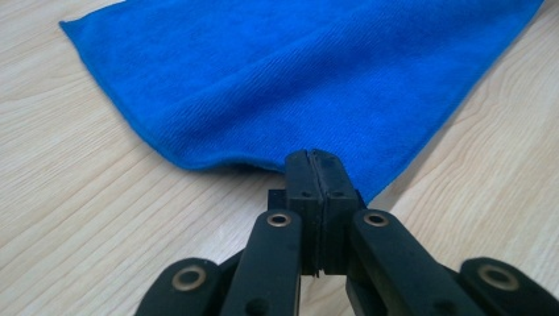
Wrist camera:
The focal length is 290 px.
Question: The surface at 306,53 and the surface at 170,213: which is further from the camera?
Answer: surface at 306,53

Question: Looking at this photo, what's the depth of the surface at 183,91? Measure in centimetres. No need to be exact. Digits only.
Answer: 19

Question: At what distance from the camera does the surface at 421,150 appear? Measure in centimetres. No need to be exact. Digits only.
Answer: 16

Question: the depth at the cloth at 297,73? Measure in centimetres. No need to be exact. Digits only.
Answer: 18

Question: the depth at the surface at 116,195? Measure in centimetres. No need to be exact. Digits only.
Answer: 16

